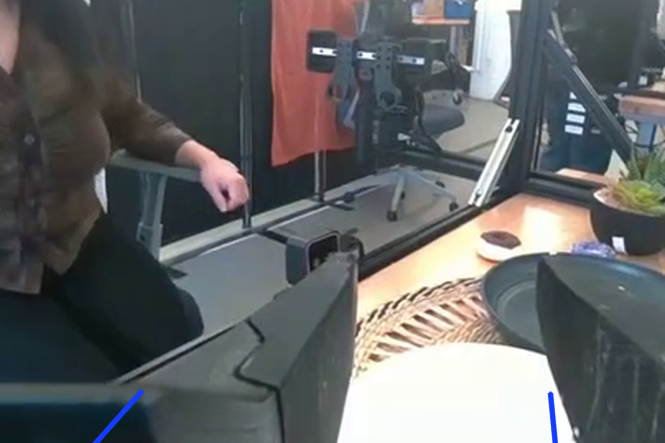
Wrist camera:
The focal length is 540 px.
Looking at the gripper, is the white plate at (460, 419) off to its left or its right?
right
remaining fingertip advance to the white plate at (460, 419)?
roughly 17.4 centimeters
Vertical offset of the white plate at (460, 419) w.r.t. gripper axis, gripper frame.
down: 19.3 centimeters
